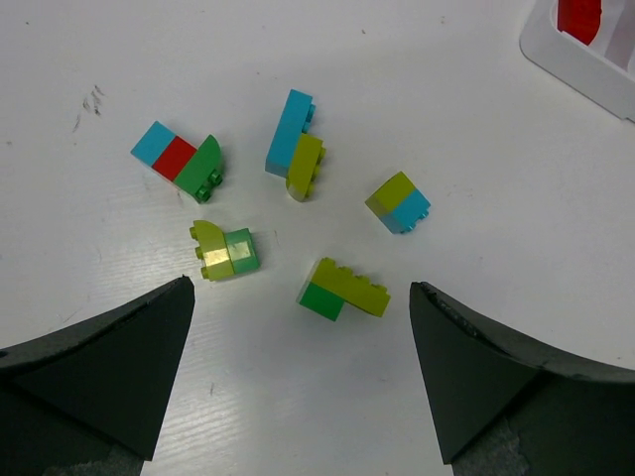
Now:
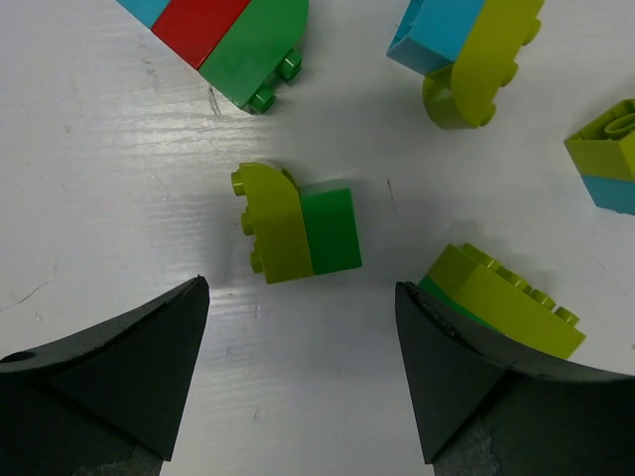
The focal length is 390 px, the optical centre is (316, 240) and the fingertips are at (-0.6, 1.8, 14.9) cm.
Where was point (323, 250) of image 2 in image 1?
[238, 262]
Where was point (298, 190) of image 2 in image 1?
[223, 234]
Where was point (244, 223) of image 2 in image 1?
[197, 253]
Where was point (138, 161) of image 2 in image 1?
[140, 234]
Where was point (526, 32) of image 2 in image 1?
[318, 152]
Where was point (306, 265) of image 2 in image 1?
[230, 270]
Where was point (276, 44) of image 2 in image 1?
[207, 167]
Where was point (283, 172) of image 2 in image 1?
[215, 225]
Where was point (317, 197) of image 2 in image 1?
[232, 234]
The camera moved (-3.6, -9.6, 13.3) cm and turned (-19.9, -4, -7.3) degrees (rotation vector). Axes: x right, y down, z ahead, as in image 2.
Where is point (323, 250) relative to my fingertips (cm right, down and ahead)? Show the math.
In image 1: (238, 262)
Lens distortion: small
Without the rotation = (238, 262) rotated by (19.9, 4, 7.3) degrees = (270, 115)
Disparity in y = 115 - 250 = -135 px
Pixels from centre = 115 - 240 = -125 px
Depth = (focal length * move down - pixels from centre * move ahead) / disparity = (390 * (-9.6) - (-125) * 13.3) / (-135) = (-3744 - (-1662.5)) / (-135) = -2081.5 / (-135) = 15.4 cm
Right of the camera = (x - centre x) * depth / focal length = (323 - 316) * 15.4 / 390 = 0.3 cm
Down from the camera = (y - centre y) * depth / focal length = (250 - 240) * 15.4 / 390 = 0.4 cm
Offset = (right, down, depth) - fingertips = (0.3, 0.4, 15.4) - (-0.6, 1.8, 14.9) = (0.9, -1.4, 0.5) cm
Between the fingers? maybe
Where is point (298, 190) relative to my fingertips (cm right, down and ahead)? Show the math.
In image 1: (223, 234)
Lens distortion: small
Without the rotation = (223, 234) rotated by (19.9, 4, 7.3) degrees = (256, 82)
Disparity in y = 82 - 190 = -108 px
Pixels from centre = 82 - 240 = -158 px
Depth = (focal length * move down - pixels from centre * move ahead) / disparity = (390 * (-9.6) - (-158) * 13.3) / (-108) = (-3744 - (-2101.4)) / (-108) = -1642.6 / (-108) = 15.2 cm
Right of the camera = (x - centre x) * depth / focal length = (298 - 316) * 15.2 / 390 = -0.7 cm
Down from the camera = (y - centre y) * depth / focal length = (190 - 240) * 15.2 / 390 = -1.9 cm
Offset = (right, down, depth) - fingertips = (-0.7, -1.9, 15.2) - (-0.6, 1.8, 14.9) = (-0.1, -3.7, 0.3) cm
Between the fingers? no
